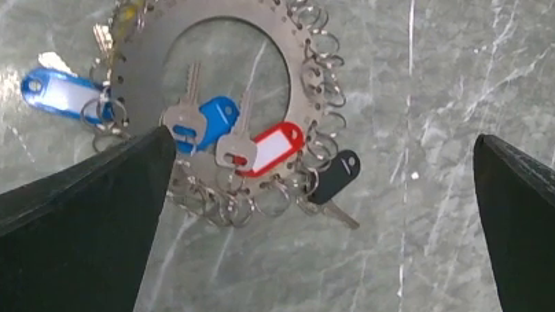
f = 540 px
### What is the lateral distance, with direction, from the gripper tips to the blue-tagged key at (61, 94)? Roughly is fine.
Left 6 inches

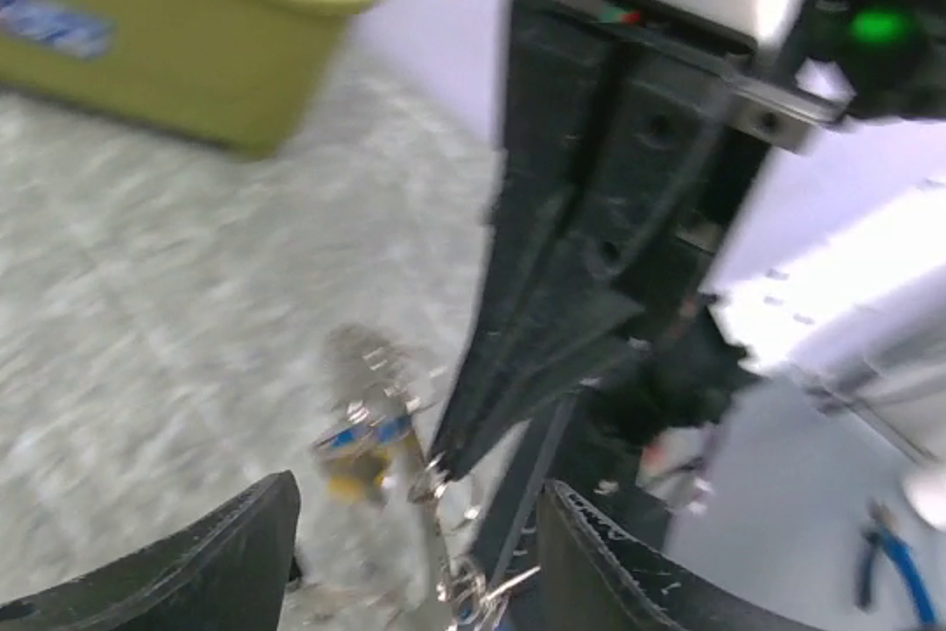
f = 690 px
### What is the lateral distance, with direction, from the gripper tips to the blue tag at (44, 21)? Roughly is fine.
Left 10 inches

